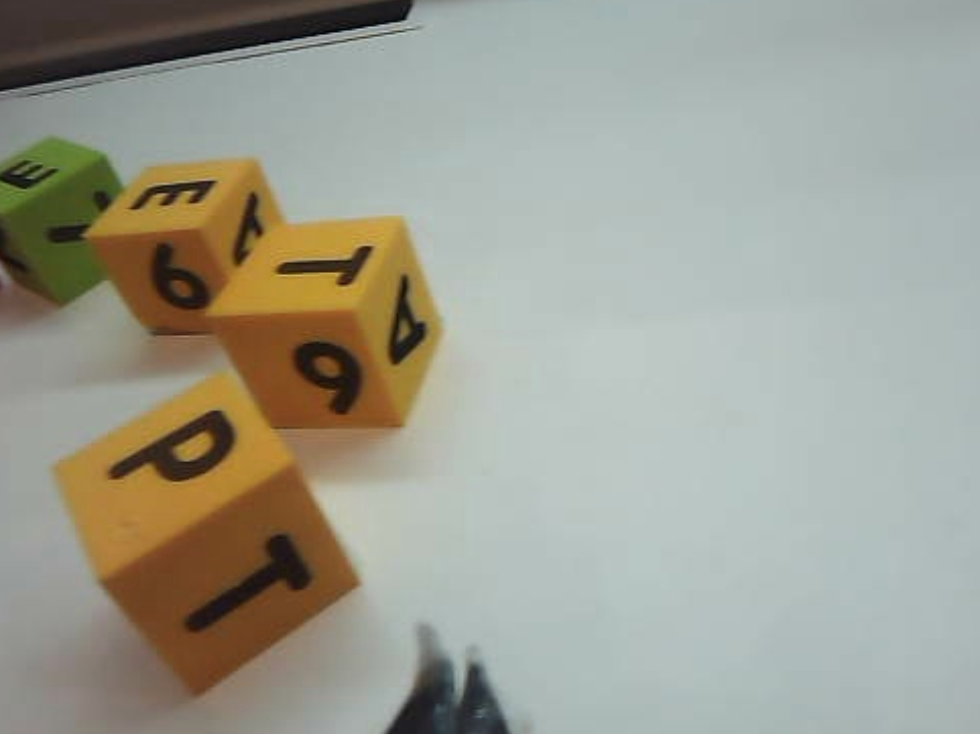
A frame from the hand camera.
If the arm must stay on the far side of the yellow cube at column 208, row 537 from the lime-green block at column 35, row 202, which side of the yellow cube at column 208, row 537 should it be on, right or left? Right
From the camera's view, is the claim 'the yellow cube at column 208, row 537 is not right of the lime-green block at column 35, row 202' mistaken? Yes
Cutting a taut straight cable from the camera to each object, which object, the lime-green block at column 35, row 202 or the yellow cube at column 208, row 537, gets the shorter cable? The yellow cube
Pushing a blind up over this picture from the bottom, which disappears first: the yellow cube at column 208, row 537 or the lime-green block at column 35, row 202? The yellow cube
